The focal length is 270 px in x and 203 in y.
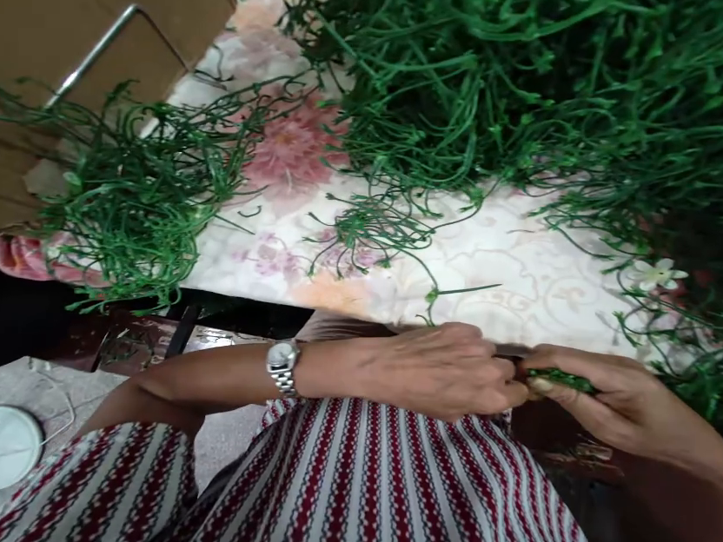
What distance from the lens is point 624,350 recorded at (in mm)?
222

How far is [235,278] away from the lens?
0.827 feet

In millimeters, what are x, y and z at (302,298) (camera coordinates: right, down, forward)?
(-54, 33, 247)

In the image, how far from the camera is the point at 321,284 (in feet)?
0.813

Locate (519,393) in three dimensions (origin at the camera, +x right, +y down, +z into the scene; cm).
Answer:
(10.2, 10.5, 17.3)

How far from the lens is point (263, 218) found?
265mm

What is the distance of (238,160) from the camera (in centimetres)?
25.3

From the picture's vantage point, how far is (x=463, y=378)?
6.27 inches

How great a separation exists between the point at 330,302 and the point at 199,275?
130 millimetres

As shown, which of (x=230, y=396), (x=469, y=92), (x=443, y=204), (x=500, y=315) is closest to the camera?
(x=469, y=92)

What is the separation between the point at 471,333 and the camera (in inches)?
7.30

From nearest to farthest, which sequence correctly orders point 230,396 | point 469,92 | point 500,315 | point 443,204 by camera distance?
1. point 469,92
2. point 230,396
3. point 500,315
4. point 443,204

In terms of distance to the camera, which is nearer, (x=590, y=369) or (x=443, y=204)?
(x=590, y=369)

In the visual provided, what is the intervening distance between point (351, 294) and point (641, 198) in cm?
26.1

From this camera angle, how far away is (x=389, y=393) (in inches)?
6.49

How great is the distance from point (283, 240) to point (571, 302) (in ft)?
0.855

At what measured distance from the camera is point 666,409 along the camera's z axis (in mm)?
153

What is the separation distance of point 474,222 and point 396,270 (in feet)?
0.299

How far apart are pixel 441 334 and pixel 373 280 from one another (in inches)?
3.45

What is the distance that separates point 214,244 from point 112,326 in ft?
1.673

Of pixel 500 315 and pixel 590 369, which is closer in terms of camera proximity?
pixel 590 369

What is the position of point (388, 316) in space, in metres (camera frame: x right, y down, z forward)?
(0.023, 0.053, 0.238)

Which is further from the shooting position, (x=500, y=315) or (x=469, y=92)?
(x=500, y=315)
